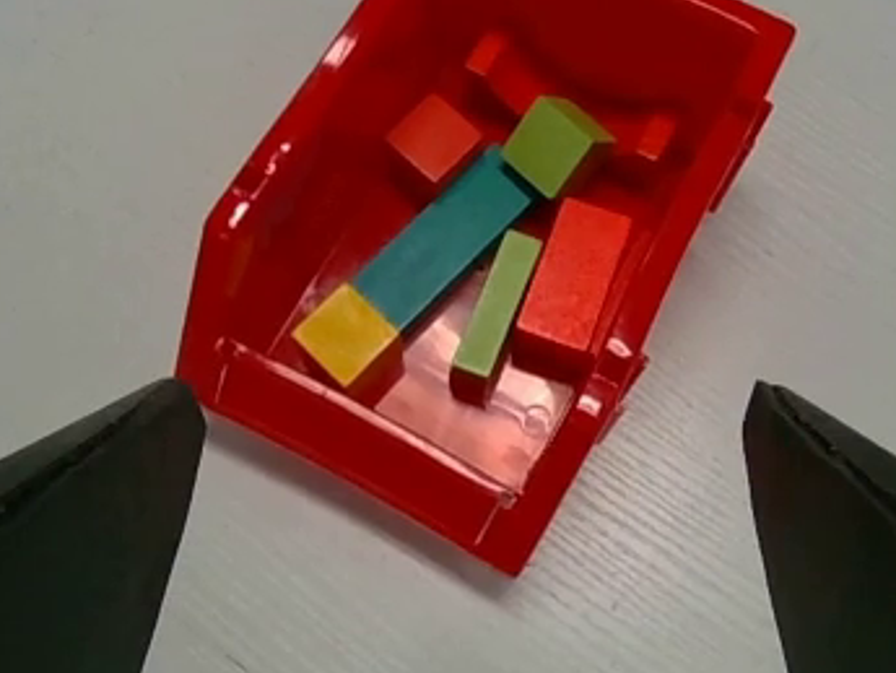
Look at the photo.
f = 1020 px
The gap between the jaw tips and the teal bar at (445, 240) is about 19.6 centimeters.
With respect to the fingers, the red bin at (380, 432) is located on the left.
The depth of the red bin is 29.2 centimeters.
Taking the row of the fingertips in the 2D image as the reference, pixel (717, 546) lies below it.
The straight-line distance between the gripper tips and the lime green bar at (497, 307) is 17.6 centimeters.
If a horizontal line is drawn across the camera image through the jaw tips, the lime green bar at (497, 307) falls above it.
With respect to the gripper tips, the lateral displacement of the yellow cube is 4.8 centimeters to the left.
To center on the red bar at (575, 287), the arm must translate right.
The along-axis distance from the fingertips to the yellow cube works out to 11.0 centimeters.
